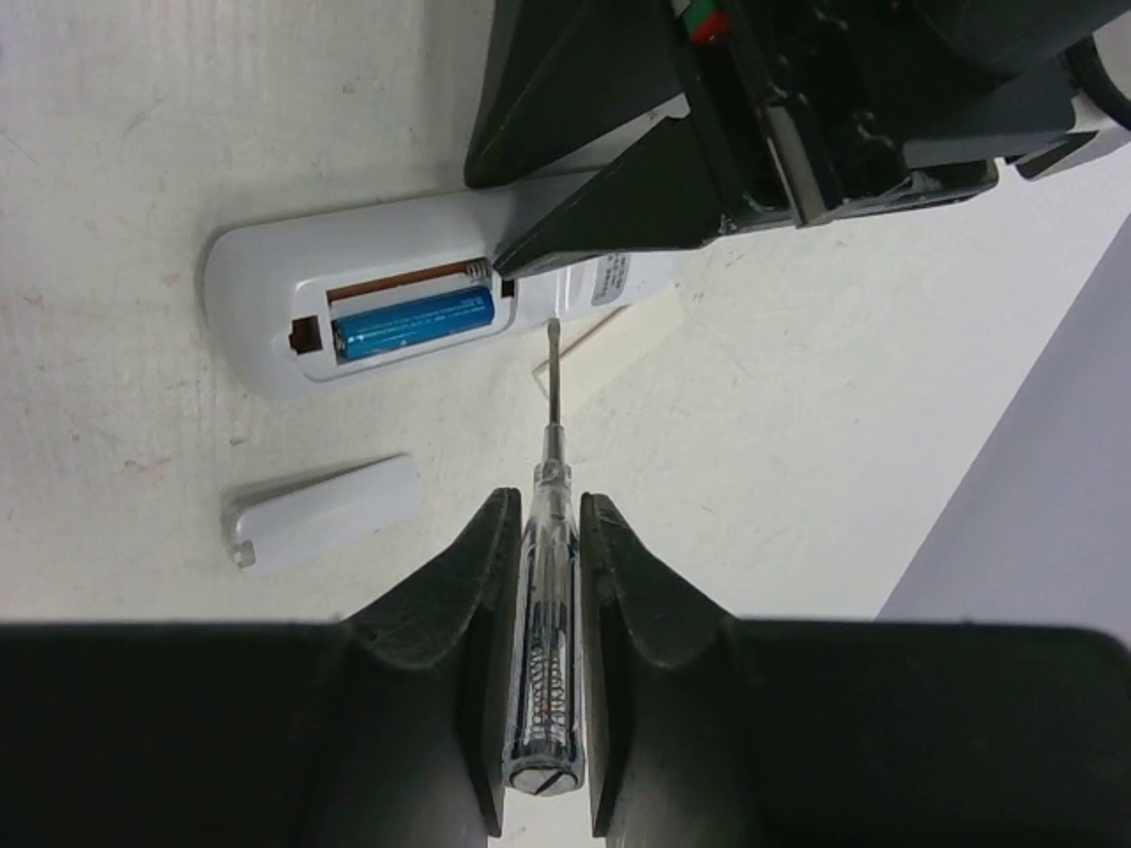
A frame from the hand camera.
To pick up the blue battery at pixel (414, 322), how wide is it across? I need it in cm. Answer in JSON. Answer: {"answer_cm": 1.2}
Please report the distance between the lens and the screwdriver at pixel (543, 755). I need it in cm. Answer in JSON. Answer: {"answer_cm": 9.6}
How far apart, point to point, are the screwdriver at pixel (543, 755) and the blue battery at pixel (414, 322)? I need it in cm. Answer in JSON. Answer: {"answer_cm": 11.9}
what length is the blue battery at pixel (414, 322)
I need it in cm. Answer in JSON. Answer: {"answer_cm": 4.4}
